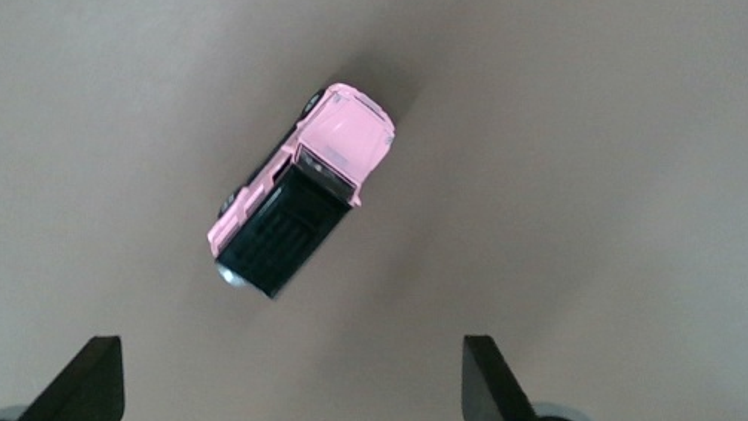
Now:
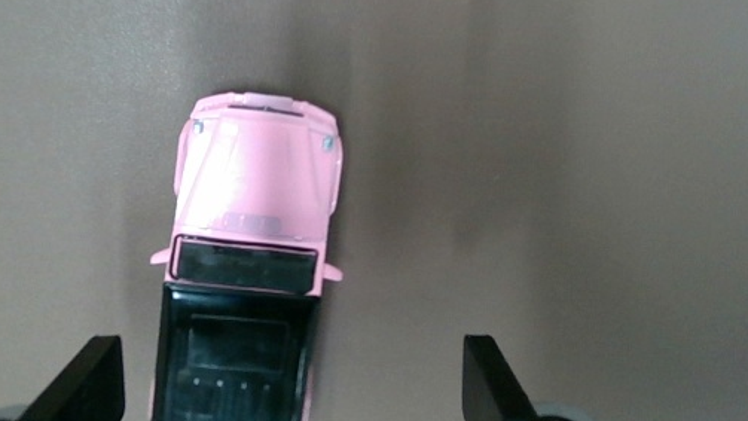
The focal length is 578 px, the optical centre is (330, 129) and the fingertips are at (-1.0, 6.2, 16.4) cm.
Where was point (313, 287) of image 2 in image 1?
[351, 201]
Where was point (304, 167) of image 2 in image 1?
[371, 143]
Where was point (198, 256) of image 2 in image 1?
[305, 158]
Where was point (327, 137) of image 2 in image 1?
[389, 135]
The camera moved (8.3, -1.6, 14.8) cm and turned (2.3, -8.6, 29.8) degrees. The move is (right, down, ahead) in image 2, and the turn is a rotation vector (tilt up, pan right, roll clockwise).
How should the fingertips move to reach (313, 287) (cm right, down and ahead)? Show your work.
In image 1: (351, 201)
Lens distortion: small
Without the rotation = (351, 201) rotated by (-2.3, 8.6, -29.8) degrees = (476, 182)
Disparity in x = 476 - 313 = 163 px
Pixels from centre = 476 - 330 = 146 px
Depth = (focal length * move right - pixels from centre * move ahead) / disparity = (578 * 8.3 - 146 * 14.8) / 163 = (4797.4 - 2160.8) / 163 = 2636.6 / 163 = 16.2 cm
Right of the camera = (x - centre x) * depth / focal length = (313 - 330) * 16.2 / 578 = -0.5 cm
Down from the camera = (y - centre y) * depth / focal length = (287 - 129) * 16.2 / 578 = 4.4 cm
Offset = (right, down, depth) - fingertips = (-0.5, 4.4, 16.2) - (-1.0, 6.2, 16.4) = (0.5, -1.8, -0.2) cm
If I closed now, would that point be between the fingertips? maybe
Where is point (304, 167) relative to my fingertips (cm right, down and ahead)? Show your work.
In image 1: (371, 143)
Lens distortion: small
Without the rotation = (371, 143) rotated by (-2.3, 8.6, -29.8) degrees = (464, 121)
Disparity in x = 464 - 304 = 160 px
Pixels from centre = 464 - 330 = 134 px
Depth = (focal length * move right - pixels from centre * move ahead) / disparity = (578 * 8.3 - 134 * 14.8) / 160 = (4797.4 - 1983.2) / 160 = 2814.2 / 160 = 17.6 cm
Right of the camera = (x - centre x) * depth / focal length = (304 - 330) * 17.6 / 578 = -0.8 cm
Down from the camera = (y - centre y) * depth / focal length = (167 - 129) * 17.6 / 578 = 1.2 cm
Offset = (right, down, depth) - fingertips = (-0.8, 1.2, 17.6) - (-1.0, 6.2, 16.4) = (0.2, -5.0, 1.2) cm
If I closed now, would that point be between the fingertips? no
